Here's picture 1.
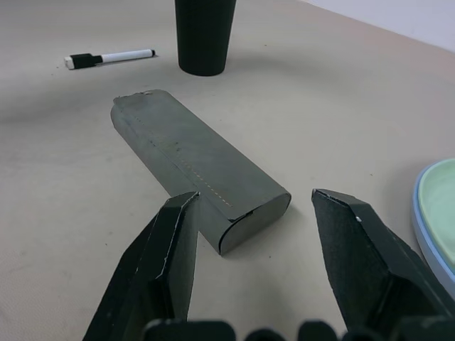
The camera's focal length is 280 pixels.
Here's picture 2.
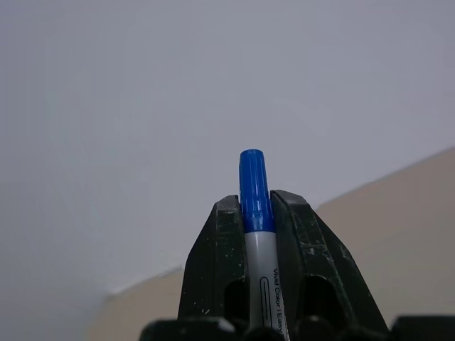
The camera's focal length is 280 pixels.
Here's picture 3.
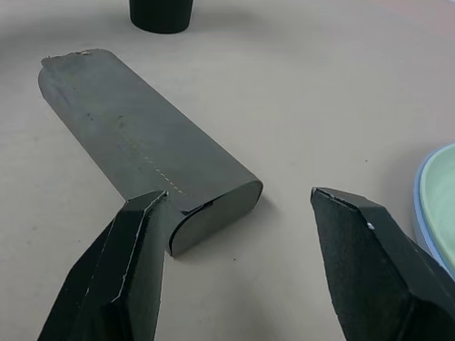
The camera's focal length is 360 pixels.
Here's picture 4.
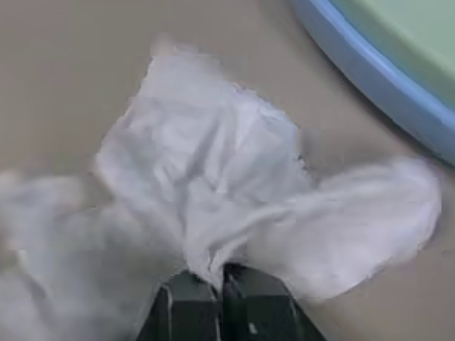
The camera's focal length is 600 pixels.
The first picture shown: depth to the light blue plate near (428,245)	16.2 cm
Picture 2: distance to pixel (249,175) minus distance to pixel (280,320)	2.7 cm
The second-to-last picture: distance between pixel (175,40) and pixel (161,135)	18.3 cm
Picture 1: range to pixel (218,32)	30.8 cm
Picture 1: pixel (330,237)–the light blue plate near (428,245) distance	11.6 cm
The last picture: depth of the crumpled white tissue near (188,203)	9.9 cm
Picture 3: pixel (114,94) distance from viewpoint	20.4 cm
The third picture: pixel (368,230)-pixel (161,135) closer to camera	pixel (368,230)
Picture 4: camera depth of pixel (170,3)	14.7 cm
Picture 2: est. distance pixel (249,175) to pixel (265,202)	1.2 cm
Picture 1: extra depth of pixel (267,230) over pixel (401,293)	12.6 cm
